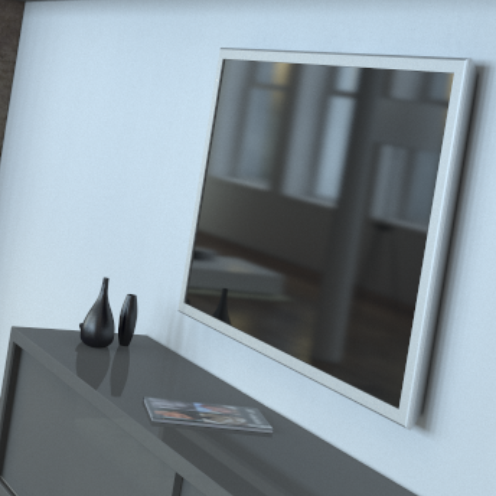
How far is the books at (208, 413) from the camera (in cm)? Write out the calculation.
Endpoints: (146, 409), (267, 421)
True span ~ 30.4 cm
Span in the image = sqrt((267 - 146)**2 + (421 - 409)**2) = 122 px
Focal length ~ 1280 px
Distance from the camera = focal length * true span / span in the image = 1280 * 30.4 / 122 = 319.0 cm
